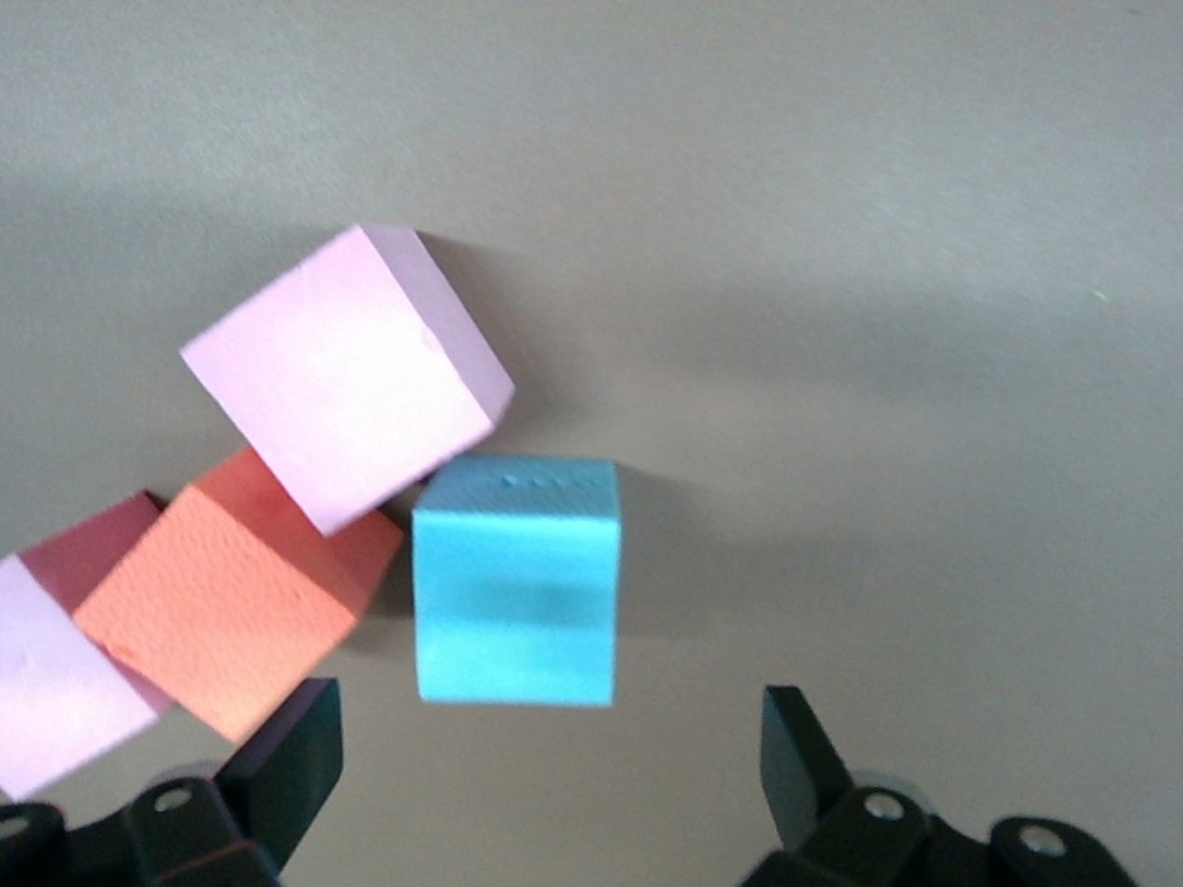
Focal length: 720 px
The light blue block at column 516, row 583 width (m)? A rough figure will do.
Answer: 0.06
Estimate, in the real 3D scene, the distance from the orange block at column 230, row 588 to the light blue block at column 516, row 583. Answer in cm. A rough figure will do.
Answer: 8
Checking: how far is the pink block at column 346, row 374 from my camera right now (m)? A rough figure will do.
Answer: 0.19
